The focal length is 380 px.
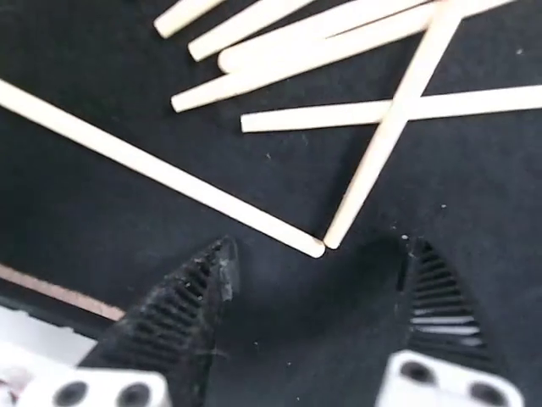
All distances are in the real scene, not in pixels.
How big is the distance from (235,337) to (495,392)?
94mm

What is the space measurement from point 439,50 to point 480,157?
0.036m

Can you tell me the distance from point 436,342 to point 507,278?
72 millimetres

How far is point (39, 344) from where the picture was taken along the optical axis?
134 mm

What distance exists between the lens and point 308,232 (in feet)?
0.416

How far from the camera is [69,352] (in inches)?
5.35

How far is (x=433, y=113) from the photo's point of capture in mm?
111

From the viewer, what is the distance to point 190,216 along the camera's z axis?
0.124 m

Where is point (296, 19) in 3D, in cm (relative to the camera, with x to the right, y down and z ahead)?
(0.8, -4.6, 9.9)

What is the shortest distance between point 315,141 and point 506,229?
73 millimetres

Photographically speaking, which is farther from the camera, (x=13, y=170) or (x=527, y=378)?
(x=527, y=378)

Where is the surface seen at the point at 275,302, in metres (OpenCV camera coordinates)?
(0.003, 0.038, 0.140)

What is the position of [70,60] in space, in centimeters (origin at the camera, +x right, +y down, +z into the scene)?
(-5.2, -3.6, 10.2)

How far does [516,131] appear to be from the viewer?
0.115 metres

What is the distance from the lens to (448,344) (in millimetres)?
84

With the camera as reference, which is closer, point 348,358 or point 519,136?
point 519,136

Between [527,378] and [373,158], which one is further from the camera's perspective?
[527,378]

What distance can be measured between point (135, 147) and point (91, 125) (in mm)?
13

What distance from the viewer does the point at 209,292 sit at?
10.6cm

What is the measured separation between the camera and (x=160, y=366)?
0.272ft

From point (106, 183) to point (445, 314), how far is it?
0.101m
